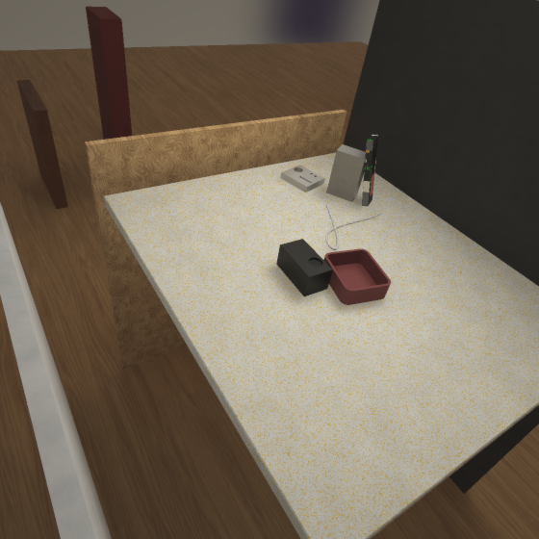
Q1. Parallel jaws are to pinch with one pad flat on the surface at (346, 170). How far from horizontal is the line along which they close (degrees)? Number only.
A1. 0

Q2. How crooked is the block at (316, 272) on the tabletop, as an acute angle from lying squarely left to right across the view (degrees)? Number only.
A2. 60

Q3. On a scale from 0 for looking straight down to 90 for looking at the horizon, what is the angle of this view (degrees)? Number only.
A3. 49

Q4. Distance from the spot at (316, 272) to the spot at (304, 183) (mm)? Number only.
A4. 428

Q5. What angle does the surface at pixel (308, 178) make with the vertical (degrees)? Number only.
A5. 90

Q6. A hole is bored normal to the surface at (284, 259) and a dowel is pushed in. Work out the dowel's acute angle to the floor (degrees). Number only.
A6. 1

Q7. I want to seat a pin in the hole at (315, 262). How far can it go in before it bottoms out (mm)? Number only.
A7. 6

